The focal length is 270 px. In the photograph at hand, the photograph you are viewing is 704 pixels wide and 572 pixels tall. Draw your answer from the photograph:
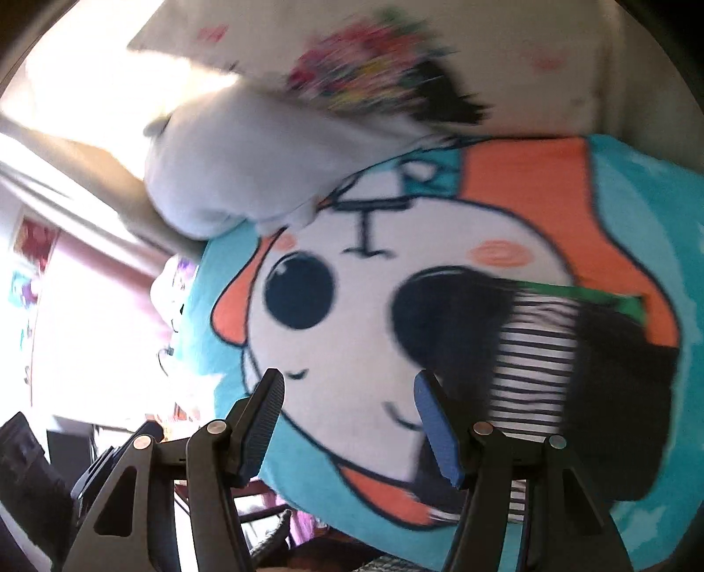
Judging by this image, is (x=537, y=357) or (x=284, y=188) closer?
(x=537, y=357)

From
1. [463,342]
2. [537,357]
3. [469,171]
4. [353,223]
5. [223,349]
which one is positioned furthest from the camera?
[223,349]

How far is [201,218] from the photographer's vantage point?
35.9 centimetres

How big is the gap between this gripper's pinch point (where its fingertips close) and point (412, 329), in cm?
8.1

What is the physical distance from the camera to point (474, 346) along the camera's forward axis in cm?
16.5

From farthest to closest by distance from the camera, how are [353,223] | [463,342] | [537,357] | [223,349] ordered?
[223,349], [353,223], [463,342], [537,357]

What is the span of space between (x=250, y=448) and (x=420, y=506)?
0.144m

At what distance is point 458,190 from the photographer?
204mm

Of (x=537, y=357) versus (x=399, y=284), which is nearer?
(x=537, y=357)

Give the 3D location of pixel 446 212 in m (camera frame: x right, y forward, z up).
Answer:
(0.082, 0.206, 0.073)

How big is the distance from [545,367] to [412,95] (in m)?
0.229

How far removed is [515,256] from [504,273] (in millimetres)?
15

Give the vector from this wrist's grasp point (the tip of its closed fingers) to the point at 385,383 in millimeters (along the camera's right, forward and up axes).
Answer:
(27, 61, -23)

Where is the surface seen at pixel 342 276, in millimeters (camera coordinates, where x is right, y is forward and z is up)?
(-4, 245, 23)

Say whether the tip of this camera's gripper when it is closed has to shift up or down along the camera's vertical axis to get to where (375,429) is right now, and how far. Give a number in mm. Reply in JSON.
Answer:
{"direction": "down", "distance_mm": 57}

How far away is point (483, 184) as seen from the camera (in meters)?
0.192

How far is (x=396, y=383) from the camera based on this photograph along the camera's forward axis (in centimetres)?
18.6

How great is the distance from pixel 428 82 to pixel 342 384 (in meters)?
0.248

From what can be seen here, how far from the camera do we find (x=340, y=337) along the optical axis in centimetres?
22.5

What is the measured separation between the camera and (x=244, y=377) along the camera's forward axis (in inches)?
10.76

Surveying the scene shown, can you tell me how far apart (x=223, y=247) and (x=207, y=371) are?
0.190 meters

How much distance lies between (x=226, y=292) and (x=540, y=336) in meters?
0.353

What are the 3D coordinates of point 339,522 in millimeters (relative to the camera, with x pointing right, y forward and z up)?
(-7, 168, -183)

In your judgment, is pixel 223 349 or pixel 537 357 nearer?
pixel 537 357

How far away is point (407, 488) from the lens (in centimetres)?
15.3

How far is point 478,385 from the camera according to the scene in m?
0.155

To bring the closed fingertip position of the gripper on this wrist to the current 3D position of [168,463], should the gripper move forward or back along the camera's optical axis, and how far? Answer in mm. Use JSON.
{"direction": "back", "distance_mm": 71}
